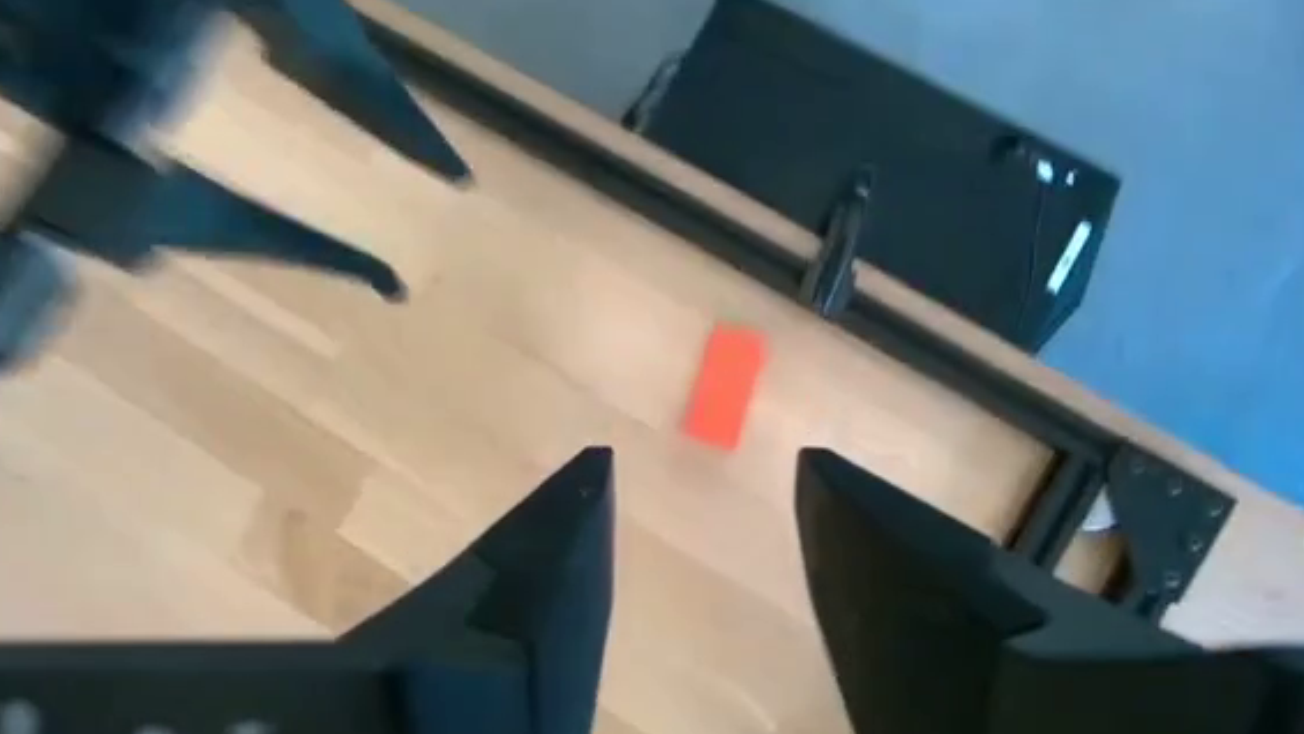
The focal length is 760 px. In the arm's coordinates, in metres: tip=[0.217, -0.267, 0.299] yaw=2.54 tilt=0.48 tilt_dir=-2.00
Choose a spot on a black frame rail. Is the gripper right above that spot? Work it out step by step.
Black frame rail: pixel (1171, 511)
Going straight down, the gripper lands at: (693, 447)
Error right in the image ≈ 0.233 m
Error up in the image ≈ -0.029 m
Image right, in the arm's axes = (cos(yaw), sin(yaw)) = (cos(2.54), sin(2.54)) = (-0.824, 0.566)
Image up, in the arm's axes = (-sin(yaw), cos(yaw)) = (-0.566, -0.824)
Move = error right × image right + error up × image up = 0.233 × (-0.824, 0.566) + (-0.029) × (-0.566, -0.824) = (-0.176, 0.156) m
Goal = tip + move = (0.217, -0.267) + (-0.176, 0.156) = (0.041, -0.111) m
Length of the move = √((-0.176)² + 0.156²) = 0.235 m
Lined up (within 0.02 m)? 0.235 ≥ 0.02, so no
